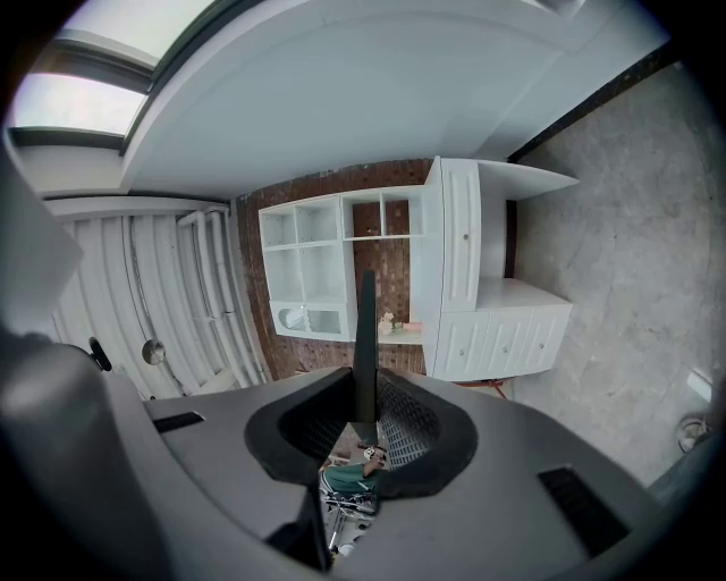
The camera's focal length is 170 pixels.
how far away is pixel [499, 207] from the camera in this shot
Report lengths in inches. 39.8 inches.
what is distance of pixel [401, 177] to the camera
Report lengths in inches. 46.6 inches.
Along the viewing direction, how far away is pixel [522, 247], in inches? 39.0 inches.
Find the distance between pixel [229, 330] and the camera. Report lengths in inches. 61.6 inches.
